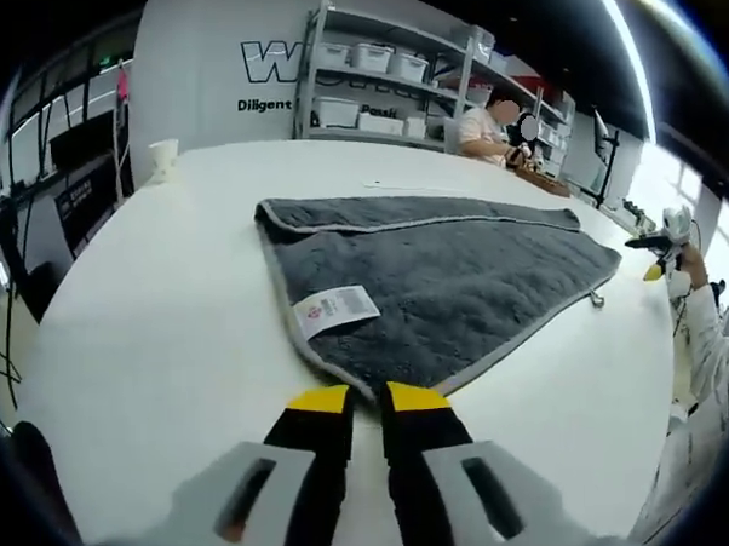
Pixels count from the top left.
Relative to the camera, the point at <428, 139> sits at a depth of 235.8cm.
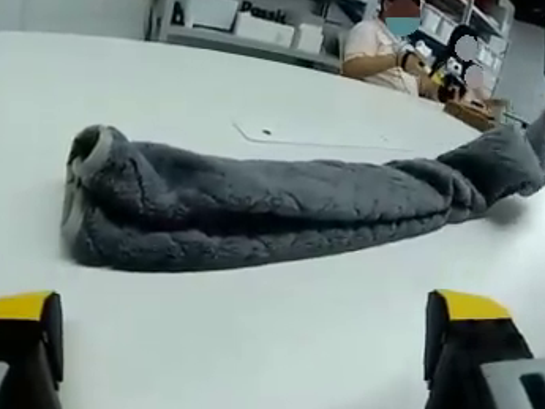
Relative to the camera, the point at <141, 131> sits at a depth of 30.1cm.
